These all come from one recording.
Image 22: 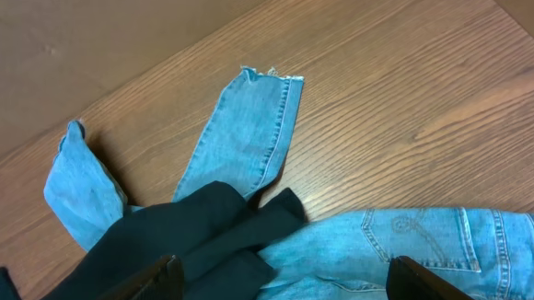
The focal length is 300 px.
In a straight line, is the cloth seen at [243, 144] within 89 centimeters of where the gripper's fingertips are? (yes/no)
yes
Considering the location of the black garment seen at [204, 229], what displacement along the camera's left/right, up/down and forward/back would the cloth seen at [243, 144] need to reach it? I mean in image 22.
4.0 centimeters to the left; 12.2 centimeters down; 9.6 centimeters back
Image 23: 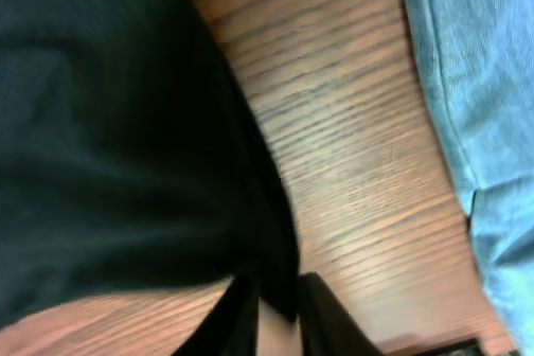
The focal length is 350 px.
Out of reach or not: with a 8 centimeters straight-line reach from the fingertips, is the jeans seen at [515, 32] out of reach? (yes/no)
yes
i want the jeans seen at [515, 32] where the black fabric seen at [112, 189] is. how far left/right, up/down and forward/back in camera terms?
16.2 centimeters to the left; 5.9 centimeters down; 4.3 centimeters forward
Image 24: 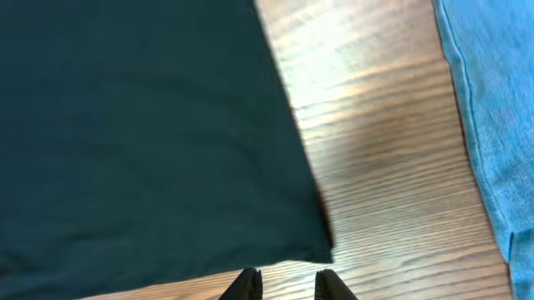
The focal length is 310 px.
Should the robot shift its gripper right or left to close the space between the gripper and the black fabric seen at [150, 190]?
left
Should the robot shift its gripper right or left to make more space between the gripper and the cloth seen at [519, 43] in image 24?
left
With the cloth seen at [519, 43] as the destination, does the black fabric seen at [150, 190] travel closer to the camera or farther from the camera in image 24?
closer
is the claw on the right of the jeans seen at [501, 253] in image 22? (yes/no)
no
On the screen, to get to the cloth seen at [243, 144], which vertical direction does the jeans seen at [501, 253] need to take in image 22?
up
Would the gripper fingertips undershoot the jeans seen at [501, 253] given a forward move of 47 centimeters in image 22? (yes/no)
no
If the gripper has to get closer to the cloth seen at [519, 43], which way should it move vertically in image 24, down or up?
up
